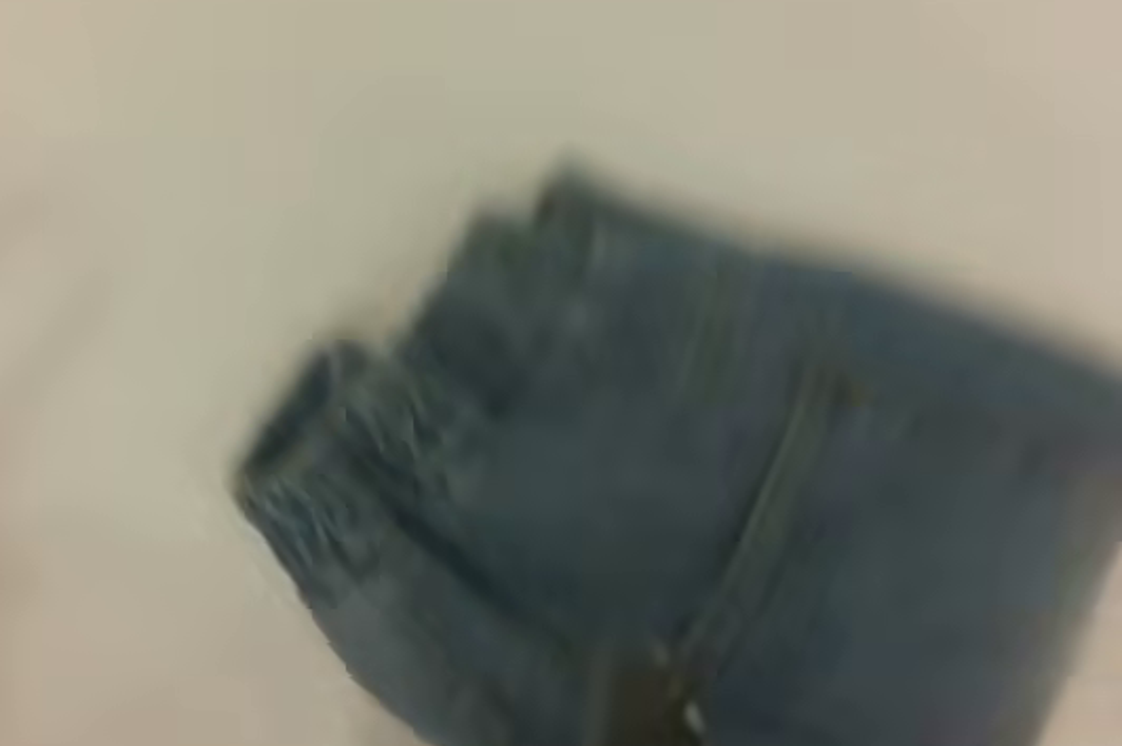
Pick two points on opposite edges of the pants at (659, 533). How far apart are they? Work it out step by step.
True span: about 28.7 cm
Edge pixels: (281, 406), (1066, 671)
Apparent span = sqrt((1066 - 281)^2 + (671 - 406)^2) = 829 px
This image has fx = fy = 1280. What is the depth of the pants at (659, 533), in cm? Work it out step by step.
Distance from the camera = focal length * true span / apparent span = 1280 * 28.7 / 829 = 44.3 cm
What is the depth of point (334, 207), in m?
0.468
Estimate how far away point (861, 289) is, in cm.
46.4
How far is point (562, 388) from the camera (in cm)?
45.9
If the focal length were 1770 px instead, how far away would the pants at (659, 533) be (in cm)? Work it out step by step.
Distance from the camera = focal length * true span / apparent span = 1770 * 28.7 / 829 = 61.3 cm
